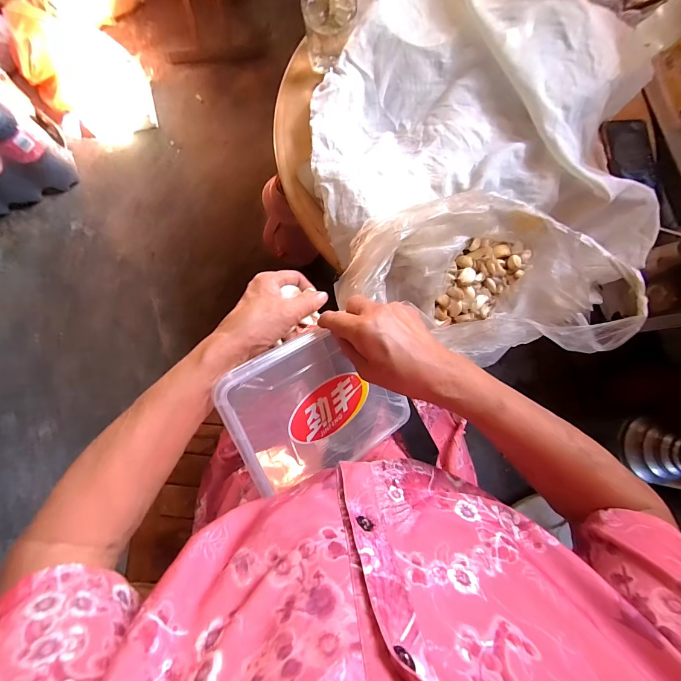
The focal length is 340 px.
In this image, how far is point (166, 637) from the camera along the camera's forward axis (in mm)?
182

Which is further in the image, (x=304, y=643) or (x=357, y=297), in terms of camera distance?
(x=357, y=297)

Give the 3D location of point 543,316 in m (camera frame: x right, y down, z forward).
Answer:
(0.275, -0.033, 0.464)

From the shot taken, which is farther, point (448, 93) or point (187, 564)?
point (448, 93)

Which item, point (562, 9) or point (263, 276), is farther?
point (562, 9)

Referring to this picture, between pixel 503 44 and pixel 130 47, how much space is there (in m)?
1.111

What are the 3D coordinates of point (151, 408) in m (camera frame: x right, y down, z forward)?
(-0.150, 0.054, 0.272)

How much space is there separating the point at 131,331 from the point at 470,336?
91.8 cm

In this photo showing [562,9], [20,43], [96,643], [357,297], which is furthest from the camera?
[20,43]

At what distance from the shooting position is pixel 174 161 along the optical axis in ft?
3.334

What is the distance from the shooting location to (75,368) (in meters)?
0.949

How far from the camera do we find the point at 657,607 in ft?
0.669

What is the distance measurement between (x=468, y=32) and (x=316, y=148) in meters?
0.269

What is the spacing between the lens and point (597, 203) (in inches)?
18.20

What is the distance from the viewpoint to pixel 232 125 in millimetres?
1038

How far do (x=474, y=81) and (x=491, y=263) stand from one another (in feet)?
0.864

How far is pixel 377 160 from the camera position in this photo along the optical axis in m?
0.472

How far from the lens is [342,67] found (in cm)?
50.4

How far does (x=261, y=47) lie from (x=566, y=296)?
118.1 centimetres

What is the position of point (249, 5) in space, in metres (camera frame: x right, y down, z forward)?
(-0.277, -1.015, 1.037)

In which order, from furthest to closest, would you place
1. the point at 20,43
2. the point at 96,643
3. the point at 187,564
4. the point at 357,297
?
the point at 20,43
the point at 357,297
the point at 187,564
the point at 96,643

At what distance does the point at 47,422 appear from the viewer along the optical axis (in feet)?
3.030

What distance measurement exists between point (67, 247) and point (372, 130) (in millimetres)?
953
